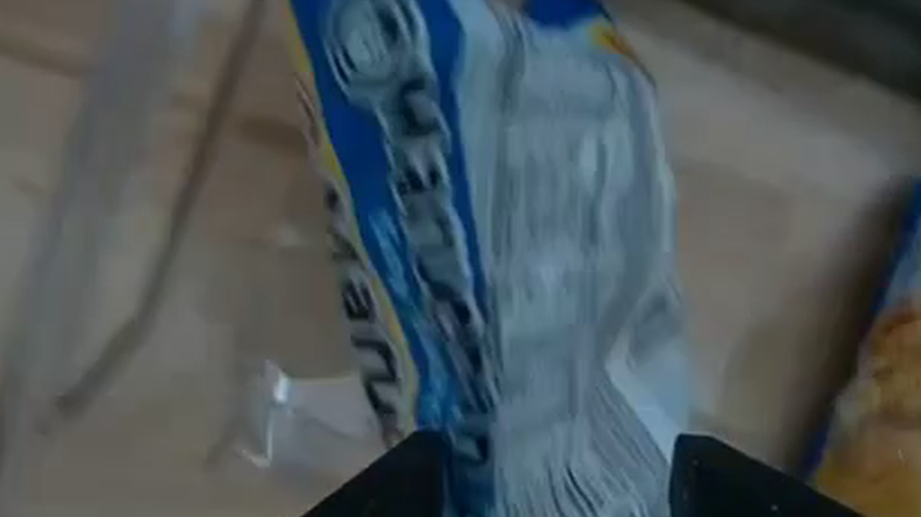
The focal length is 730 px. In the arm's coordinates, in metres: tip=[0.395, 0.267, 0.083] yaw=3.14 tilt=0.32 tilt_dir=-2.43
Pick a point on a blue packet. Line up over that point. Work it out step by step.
Blue packet: pixel (495, 313)
Going straight down, the gripper lands at: (541, 444)
Gap right in the image ~ -0.008 m
Gap up in the image ~ 0.022 m
Image right, in the arm's axes = (cos(yaw), sin(yaw)) = (cos(3.14), sin(3.14)) = (-1.000, 0.002)
Image up, in the arm's axes = (-sin(yaw), cos(yaw)) = (-0.002, -1.000)
Move = gap right * image right + gap up * image up = -0.008 * (-1.000, 0.002) + 0.022 * (-0.002, -1.000) = (0.008, -0.022) m
New position = tip + move = (0.395, 0.267) + (0.008, -0.022) = (0.403, 0.245) m
Length of the move = sqrt(0.008**2 + (-0.022)**2) = 0.023 m
Lined up before moving (within 0.02 m)? 0.023 >= 0.02, so no
